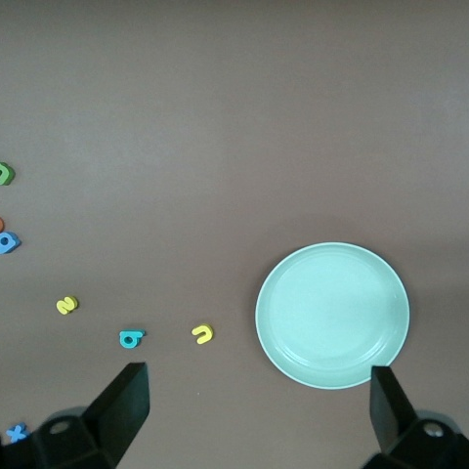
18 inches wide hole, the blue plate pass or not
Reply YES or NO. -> YES
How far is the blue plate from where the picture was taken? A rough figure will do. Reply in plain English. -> The range from the camera to the blue plate is 20 inches.
